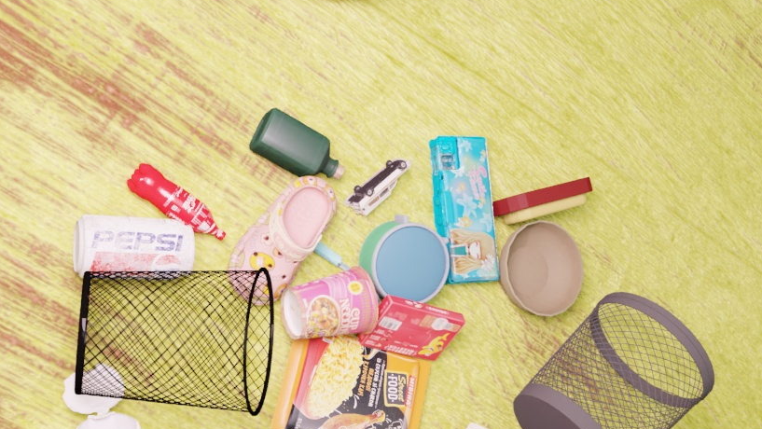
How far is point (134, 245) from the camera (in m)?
1.029
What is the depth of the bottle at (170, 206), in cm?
111.7
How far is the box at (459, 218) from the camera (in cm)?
132.0
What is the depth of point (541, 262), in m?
1.339
